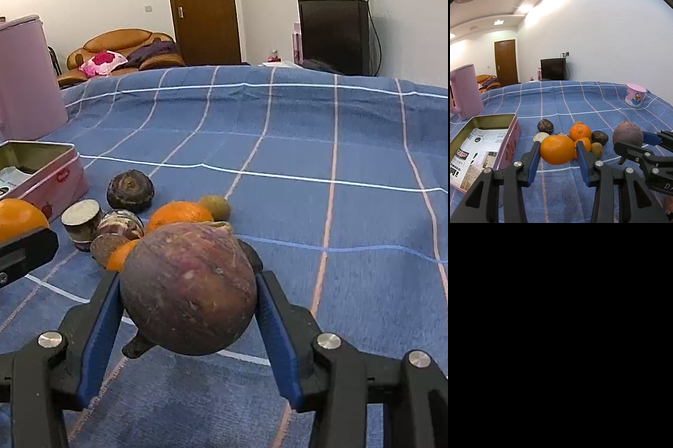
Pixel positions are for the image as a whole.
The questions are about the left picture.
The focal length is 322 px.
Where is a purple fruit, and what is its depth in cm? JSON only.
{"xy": [189, 295], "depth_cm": 9.1}
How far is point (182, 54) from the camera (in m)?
4.131
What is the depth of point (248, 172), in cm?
30.7
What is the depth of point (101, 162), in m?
0.373
